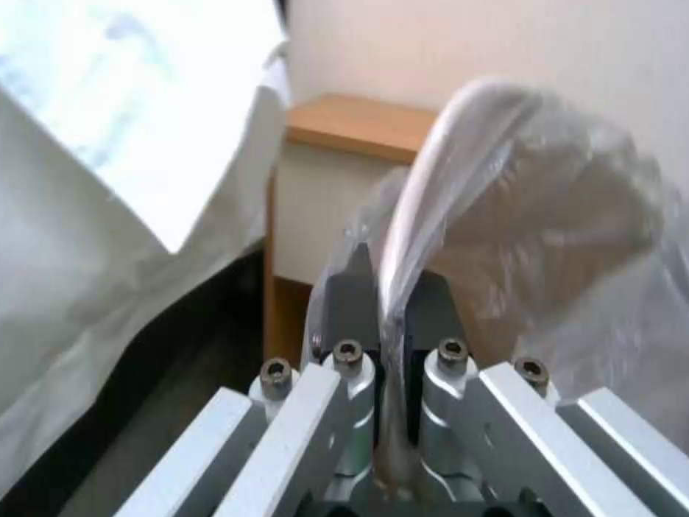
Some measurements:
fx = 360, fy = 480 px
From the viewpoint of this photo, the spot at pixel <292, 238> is 0.50 m away.
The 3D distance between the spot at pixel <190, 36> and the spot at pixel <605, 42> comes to 0.72 m.
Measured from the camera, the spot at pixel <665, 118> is 0.64 m away.
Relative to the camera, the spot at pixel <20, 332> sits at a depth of 0.20 m.
